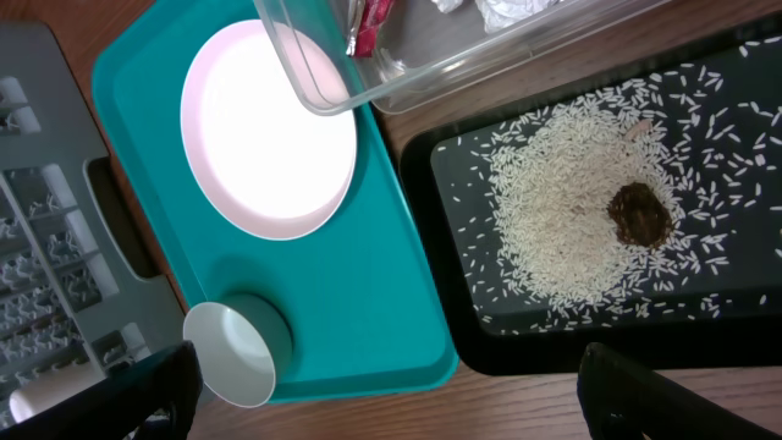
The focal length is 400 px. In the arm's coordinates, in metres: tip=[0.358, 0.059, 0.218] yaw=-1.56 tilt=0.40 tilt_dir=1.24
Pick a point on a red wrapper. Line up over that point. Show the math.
Red wrapper: pixel (364, 47)
Where the gripper would land: (502, 185)
Error right in the image ≈ -0.091 m
Error up in the image ≈ 0.093 m
Image right, in the arm's axes = (cos(yaw), sin(yaw)) = (cos(-1.56), sin(-1.56)) = (0.011, -1.000)
Image up, in the arm's axes = (-sin(yaw), cos(yaw)) = (1.000, 0.011)
Move = error right × image right + error up × image up = -0.091 × (0.011, -1.000) + 0.093 × (1.000, 0.011) = (0.092, 0.092) m
Target = tip + move = (0.358, 0.059) + (0.092, 0.092) = (0.450, 0.151) m
Length of the move = √(0.092² + 0.092²) = 0.130 m
Lined up before moving (within 0.02 m)? 0.130 ≥ 0.02, so no
